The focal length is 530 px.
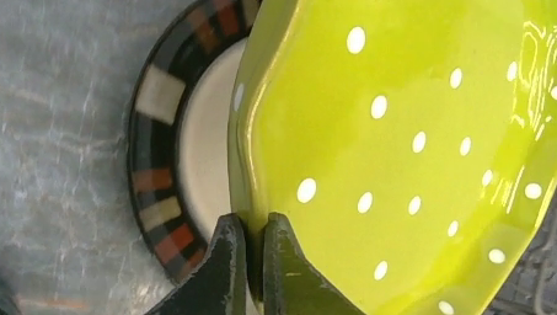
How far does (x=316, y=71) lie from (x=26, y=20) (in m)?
0.196

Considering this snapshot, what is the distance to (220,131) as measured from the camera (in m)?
0.320

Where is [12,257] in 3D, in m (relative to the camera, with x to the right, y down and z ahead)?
(-0.140, 0.053, 0.274)

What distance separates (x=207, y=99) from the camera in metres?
0.314

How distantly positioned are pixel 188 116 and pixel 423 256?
15.3 cm

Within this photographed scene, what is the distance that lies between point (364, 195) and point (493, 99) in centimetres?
8.5

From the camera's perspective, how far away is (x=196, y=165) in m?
0.310

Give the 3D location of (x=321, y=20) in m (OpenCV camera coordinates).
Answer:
(0.012, -0.039, 0.153)

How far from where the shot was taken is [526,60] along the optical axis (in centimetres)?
23.8

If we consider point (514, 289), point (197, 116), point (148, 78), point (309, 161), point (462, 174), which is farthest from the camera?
point (514, 289)

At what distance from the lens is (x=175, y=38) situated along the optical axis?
0.958 ft

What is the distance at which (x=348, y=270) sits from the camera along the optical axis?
0.634 ft

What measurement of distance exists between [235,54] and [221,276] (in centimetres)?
24.0

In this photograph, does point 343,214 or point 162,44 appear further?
point 162,44

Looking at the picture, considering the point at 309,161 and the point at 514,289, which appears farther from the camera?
the point at 514,289

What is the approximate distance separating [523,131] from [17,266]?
0.863ft

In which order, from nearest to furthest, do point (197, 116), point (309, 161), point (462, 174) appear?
point (309, 161), point (462, 174), point (197, 116)

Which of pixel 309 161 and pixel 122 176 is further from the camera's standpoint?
pixel 122 176

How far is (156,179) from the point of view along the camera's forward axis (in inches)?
11.36

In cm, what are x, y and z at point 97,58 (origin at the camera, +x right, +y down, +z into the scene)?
(-10.2, -5.6, 29.6)

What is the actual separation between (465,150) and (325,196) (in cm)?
8.5

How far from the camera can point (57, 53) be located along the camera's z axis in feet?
0.939

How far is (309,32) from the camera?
15.1cm
